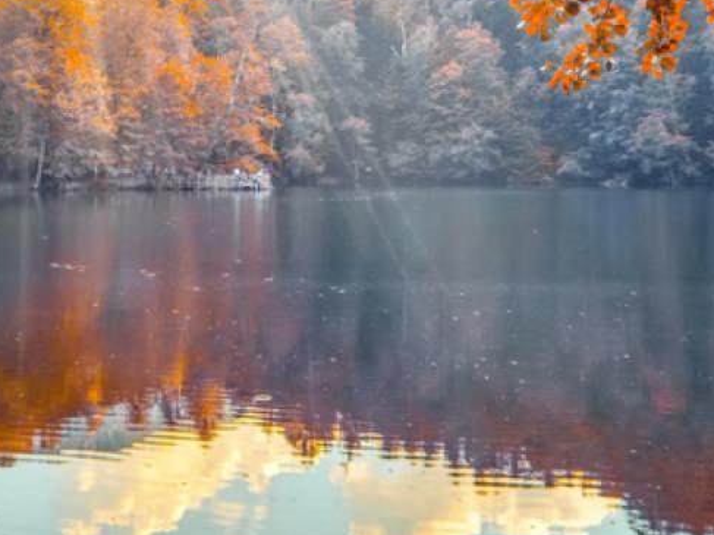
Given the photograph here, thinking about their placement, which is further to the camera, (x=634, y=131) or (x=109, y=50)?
(x=634, y=131)

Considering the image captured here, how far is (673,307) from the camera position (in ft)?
65.5

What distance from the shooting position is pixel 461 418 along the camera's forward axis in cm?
1203

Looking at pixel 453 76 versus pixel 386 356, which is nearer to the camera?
pixel 386 356

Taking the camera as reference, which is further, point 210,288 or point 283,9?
point 283,9

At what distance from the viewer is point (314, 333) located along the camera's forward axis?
16.5 m

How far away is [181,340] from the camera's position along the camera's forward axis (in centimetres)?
1549

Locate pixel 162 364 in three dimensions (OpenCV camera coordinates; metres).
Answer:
(-2.85, 1.39, 13.92)

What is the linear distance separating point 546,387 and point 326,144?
56727 millimetres

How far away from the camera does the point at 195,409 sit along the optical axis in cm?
1182

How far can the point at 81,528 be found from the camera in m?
8.12

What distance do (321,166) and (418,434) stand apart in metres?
57.7

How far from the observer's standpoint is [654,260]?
2744 centimetres

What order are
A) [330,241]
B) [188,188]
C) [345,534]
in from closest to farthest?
[345,534]
[330,241]
[188,188]

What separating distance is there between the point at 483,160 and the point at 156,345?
59.1 metres

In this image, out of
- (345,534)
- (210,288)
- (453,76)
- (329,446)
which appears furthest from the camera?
(453,76)

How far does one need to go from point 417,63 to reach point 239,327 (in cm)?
5976

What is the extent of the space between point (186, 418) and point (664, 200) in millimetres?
48063

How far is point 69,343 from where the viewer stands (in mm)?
14689

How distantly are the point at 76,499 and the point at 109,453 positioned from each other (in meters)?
1.31

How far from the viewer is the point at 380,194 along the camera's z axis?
58.6m

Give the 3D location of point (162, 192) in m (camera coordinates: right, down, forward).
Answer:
(-11.50, -4.36, 55.31)

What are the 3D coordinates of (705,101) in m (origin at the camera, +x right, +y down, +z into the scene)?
(23.06, -11.36, 67.52)
